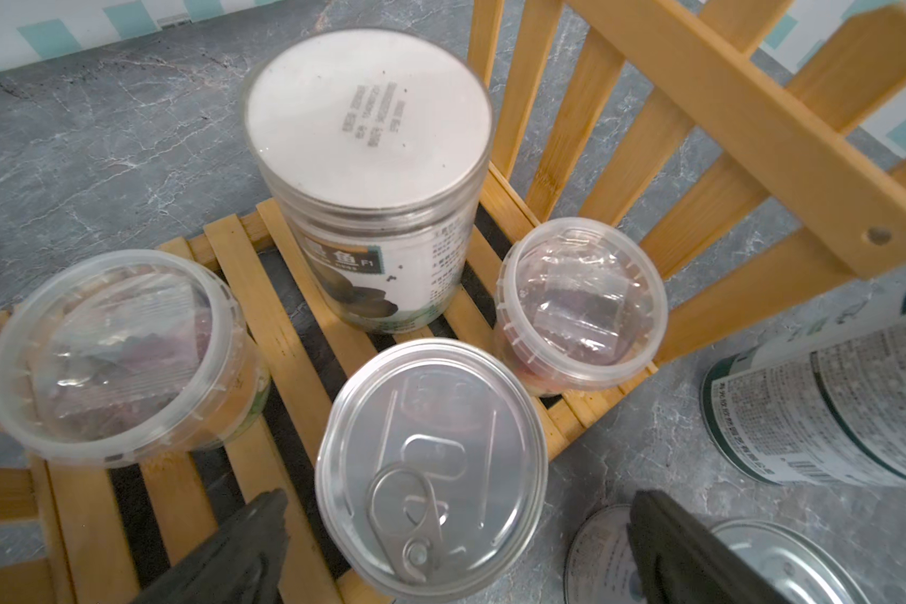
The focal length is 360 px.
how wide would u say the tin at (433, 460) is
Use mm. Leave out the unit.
74
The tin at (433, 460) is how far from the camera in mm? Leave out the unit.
119
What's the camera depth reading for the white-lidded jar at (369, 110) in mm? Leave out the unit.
124
